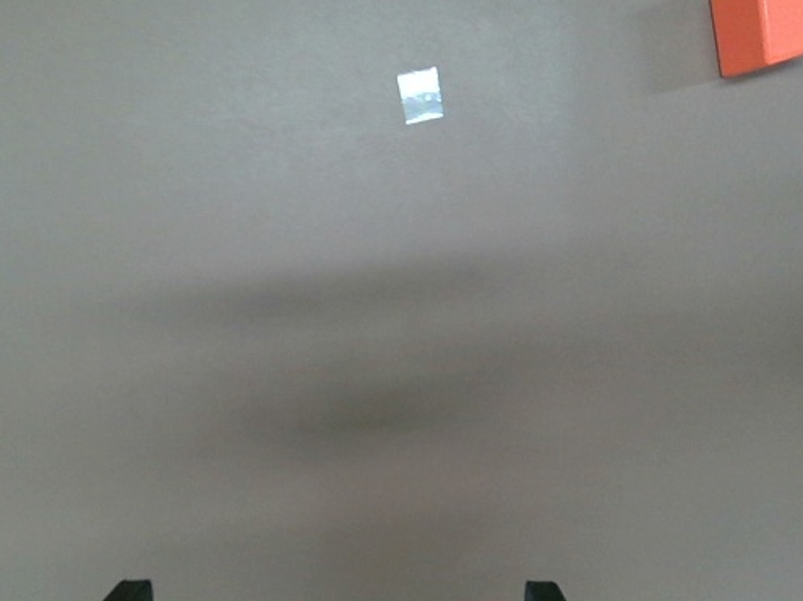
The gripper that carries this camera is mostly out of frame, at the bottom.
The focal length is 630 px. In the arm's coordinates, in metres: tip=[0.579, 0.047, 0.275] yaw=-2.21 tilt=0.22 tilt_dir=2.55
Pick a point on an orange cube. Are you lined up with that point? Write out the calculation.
Orange cube: pixel (790, 10)
Where the gripper would land: (359, 325)
Offset right in the image: about 0.244 m
Offset up in the image: about 0.183 m
Image right, in the arm's axes = (cos(yaw), sin(yaw)) = (cos(-2.21), sin(-2.21)) = (-0.597, -0.803)
Image up, in the arm's axes = (-sin(yaw), cos(yaw)) = (0.803, -0.597)
Move = offset right * image right + offset up * image up = 0.244 * (-0.597, -0.803) + 0.183 * (0.803, -0.597) = (0.001, -0.305) m
Target = tip + move = (0.579, 0.047) + (0.001, -0.305) = (0.580, -0.258) m
Length of the move = sqrt(0.001^2 + (-0.305)^2) = 0.305 m
Lined up (within 0.02 m)? 0.305 >= 0.02, so no
